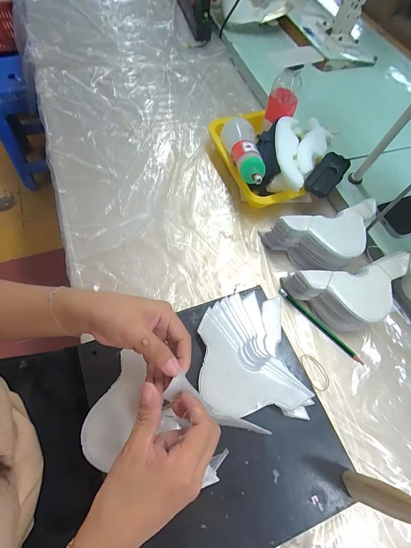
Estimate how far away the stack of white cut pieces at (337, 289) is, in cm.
44.9
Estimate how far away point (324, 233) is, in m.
0.448
